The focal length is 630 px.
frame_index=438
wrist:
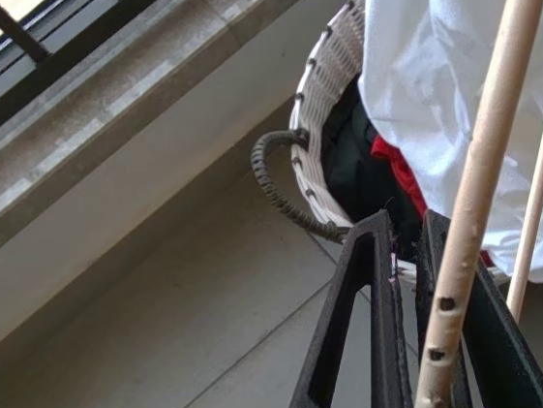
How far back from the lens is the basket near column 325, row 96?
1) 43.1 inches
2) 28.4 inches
2

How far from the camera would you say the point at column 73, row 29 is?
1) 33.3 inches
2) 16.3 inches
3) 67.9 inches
1

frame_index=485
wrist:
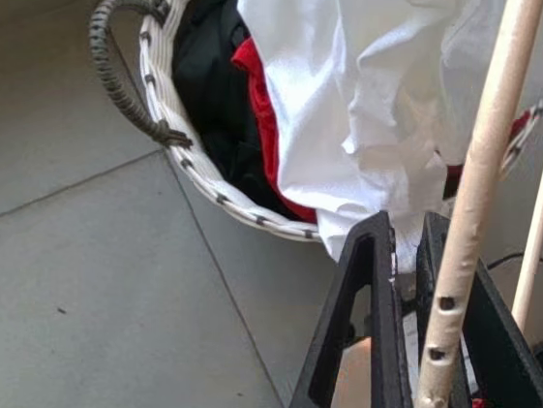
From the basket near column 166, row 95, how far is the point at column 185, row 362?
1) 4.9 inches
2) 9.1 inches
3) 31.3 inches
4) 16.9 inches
4

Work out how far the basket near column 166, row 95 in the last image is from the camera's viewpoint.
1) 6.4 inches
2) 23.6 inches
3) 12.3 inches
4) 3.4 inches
2

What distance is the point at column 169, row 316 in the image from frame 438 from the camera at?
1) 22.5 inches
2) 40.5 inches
2

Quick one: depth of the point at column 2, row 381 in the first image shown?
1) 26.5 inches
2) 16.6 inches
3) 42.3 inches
3

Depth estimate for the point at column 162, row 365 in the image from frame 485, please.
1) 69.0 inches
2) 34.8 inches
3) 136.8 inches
2

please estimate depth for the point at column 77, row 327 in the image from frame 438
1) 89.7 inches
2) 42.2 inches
2

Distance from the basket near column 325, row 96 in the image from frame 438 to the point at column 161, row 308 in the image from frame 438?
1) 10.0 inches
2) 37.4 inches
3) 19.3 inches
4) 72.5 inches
3

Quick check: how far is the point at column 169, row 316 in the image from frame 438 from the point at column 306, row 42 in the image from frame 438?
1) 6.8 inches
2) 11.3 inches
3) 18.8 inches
3

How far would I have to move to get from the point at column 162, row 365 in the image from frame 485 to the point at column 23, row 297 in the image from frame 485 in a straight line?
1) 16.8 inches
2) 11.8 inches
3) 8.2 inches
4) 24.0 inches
3

